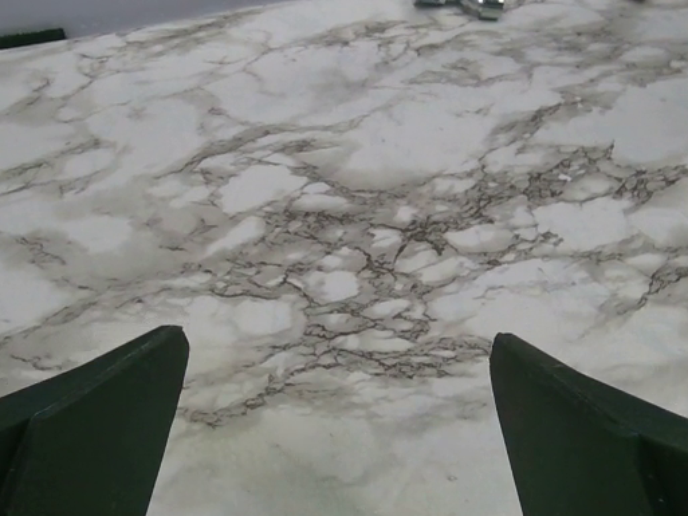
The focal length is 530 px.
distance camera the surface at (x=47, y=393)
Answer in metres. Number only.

0.095

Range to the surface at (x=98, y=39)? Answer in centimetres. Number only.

48.4

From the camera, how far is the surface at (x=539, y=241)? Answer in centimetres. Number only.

31.1

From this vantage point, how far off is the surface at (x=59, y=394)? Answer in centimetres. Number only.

9.5

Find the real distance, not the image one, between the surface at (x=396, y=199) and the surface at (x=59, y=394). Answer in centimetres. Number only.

26.6

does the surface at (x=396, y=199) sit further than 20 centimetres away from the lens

yes

